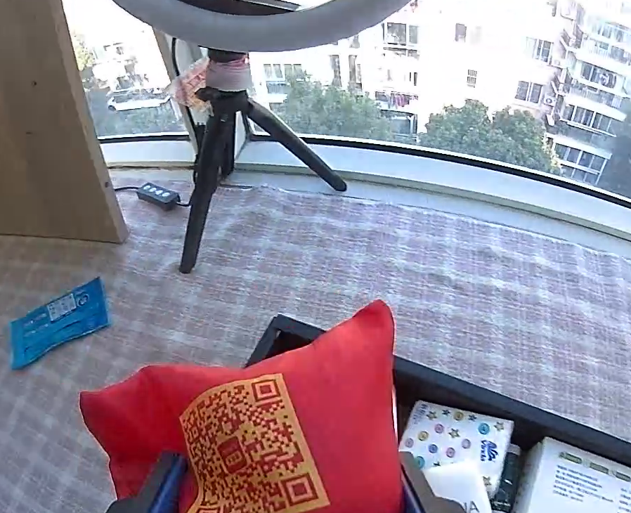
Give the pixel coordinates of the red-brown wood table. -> This photo doesn't show any red-brown wood table.
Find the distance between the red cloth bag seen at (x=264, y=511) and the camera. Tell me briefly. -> Approximately 0.084 meters.
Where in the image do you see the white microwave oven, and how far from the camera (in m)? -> I'd need a view that shows the white microwave oven, and this one doesn't.
